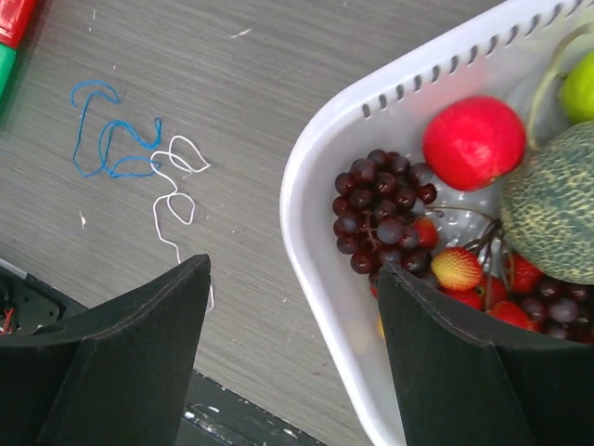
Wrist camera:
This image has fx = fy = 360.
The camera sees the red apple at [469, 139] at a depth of 282 mm.
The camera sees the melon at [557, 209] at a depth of 241 mm.
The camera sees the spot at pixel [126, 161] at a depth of 428 mm.
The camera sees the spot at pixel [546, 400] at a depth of 54 mm.
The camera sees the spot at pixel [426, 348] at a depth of 94 mm.
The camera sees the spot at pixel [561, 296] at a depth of 288 mm.
